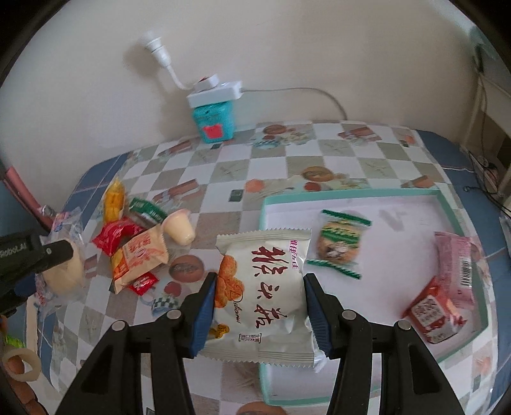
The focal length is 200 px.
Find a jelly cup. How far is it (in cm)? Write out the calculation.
Location: (180, 230)
Edge pixels: (173, 212), (182, 246)
Span in pixels = sqrt((182 - 173)**2 + (246 - 212)**2) = 35 px
True span ~ 4.6 cm
Depth = focal length * true span / span in pixels = 200 * 4.6 / 35 = 26.3 cm
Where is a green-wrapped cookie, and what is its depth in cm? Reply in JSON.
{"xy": [340, 244], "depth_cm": 20.1}
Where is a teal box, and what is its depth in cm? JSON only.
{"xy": [214, 123], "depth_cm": 36.5}
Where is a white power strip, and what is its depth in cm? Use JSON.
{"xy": [214, 91], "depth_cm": 31.7}
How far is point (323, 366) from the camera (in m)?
0.148
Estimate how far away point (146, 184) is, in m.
0.364
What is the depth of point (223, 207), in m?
0.288
